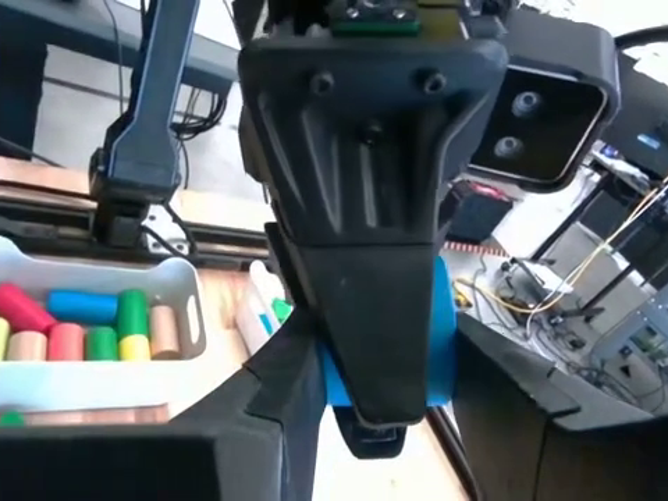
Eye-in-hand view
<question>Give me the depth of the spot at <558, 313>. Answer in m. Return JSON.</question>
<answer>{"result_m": 3.07}</answer>
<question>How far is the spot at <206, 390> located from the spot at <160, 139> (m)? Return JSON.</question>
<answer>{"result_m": 0.27}</answer>
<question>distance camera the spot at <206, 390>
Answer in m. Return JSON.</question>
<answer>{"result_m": 0.48}</answer>
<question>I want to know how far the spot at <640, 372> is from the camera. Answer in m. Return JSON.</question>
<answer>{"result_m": 2.77}</answer>
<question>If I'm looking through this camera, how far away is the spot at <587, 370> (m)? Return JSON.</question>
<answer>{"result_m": 2.75}</answer>
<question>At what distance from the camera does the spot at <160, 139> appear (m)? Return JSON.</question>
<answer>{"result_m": 0.49}</answer>
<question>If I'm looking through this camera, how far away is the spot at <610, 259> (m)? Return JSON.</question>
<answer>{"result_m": 3.10}</answer>
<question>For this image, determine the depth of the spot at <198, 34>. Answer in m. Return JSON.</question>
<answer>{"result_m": 0.86}</answer>
